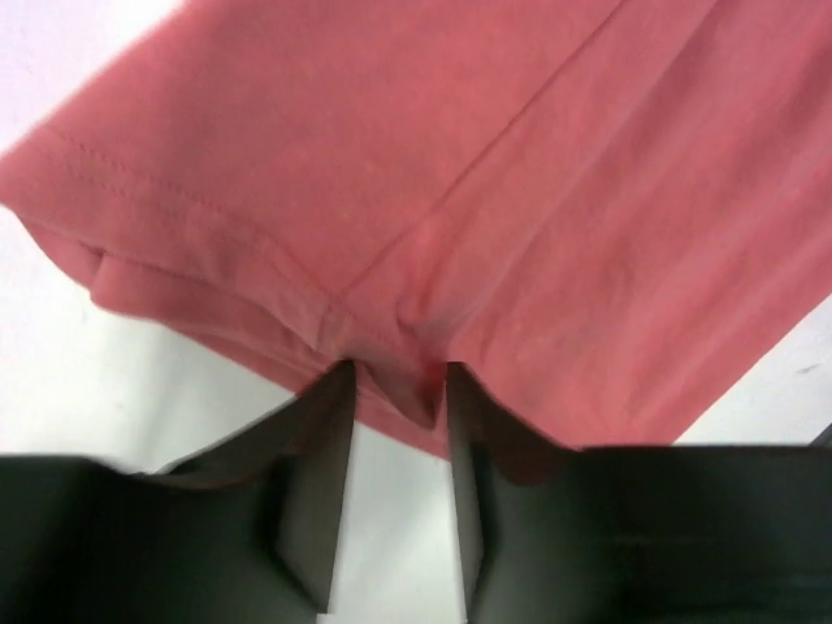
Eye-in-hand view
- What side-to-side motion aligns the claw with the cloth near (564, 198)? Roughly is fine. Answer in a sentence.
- The lateral shift required before the jaws line up with the cloth near (564, 198) is 2 in to the right.
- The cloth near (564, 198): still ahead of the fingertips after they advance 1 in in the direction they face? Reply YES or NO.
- YES
